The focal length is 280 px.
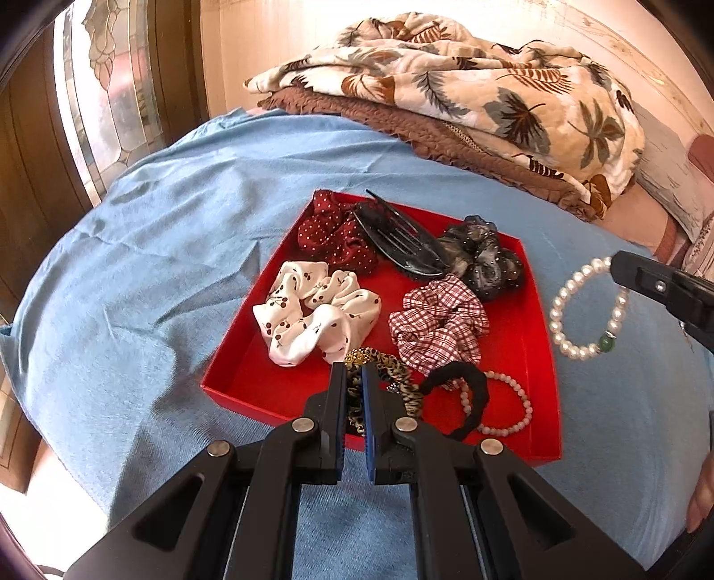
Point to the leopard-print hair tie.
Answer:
[393,379]

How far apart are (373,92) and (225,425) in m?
0.554

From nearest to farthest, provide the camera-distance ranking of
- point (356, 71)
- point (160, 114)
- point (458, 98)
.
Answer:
1. point (458, 98)
2. point (356, 71)
3. point (160, 114)

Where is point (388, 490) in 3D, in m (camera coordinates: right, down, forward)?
(0.021, 0.117, 0.138)

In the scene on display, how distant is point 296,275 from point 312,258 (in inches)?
1.58

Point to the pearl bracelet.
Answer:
(576,321)

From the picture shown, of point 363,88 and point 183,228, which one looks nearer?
point 183,228

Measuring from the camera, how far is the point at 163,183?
34.5cm

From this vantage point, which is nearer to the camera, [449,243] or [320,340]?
[320,340]

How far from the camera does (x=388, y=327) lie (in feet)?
0.700

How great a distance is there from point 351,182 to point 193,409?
33.5 centimetres

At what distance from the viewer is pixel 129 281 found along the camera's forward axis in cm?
21.8

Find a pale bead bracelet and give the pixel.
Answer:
(513, 402)

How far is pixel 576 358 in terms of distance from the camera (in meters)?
0.211

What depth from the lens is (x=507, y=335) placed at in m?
0.218

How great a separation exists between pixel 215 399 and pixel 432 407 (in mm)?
144

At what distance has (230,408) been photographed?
0.152m

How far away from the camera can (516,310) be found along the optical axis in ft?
0.773

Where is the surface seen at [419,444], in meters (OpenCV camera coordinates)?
(0.018, 0.041, 0.069)

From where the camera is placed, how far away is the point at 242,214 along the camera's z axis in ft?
0.978
